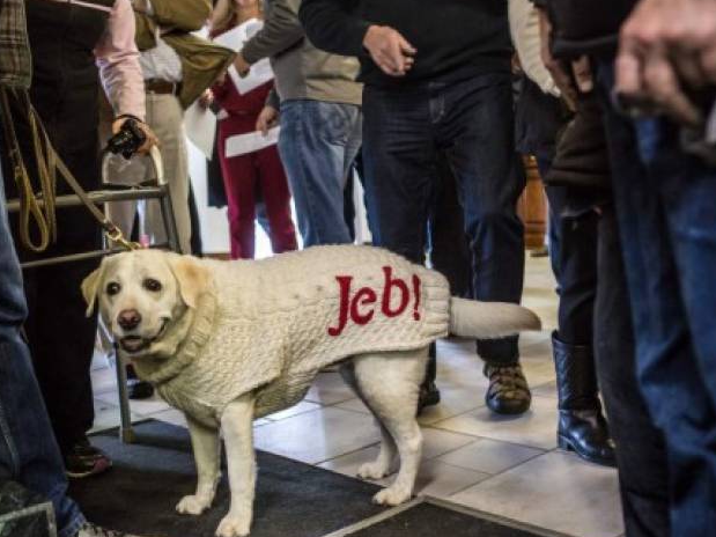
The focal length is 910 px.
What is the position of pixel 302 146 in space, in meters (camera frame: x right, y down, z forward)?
(-0.20, -0.44, 3.22)

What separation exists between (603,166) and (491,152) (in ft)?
4.40

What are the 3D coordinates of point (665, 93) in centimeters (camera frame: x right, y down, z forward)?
(24, -14, 72)

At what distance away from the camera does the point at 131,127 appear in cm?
226

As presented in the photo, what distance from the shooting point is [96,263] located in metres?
2.35

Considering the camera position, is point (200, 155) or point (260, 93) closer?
point (260, 93)

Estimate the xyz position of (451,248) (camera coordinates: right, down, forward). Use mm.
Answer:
(351, -76, 3419)

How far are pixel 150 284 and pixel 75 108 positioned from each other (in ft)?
2.25

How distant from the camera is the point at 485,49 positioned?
95.0 inches

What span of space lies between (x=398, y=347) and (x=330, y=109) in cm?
146

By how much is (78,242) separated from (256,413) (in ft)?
2.21

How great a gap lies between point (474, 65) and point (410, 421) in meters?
0.97

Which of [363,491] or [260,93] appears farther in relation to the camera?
[260,93]

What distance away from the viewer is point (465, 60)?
94.7 inches

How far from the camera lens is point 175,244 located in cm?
247

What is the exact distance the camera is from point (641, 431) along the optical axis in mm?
1190

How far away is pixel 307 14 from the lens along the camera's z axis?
2.61m

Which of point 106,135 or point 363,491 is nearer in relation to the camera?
point 363,491

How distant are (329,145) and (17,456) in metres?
1.96

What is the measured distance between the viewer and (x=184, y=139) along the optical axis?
11.5 ft

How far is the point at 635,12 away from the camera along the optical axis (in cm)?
74

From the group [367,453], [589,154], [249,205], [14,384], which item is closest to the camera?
[589,154]

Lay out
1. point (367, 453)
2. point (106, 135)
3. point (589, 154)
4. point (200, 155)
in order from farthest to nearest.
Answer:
1. point (200, 155)
2. point (106, 135)
3. point (367, 453)
4. point (589, 154)
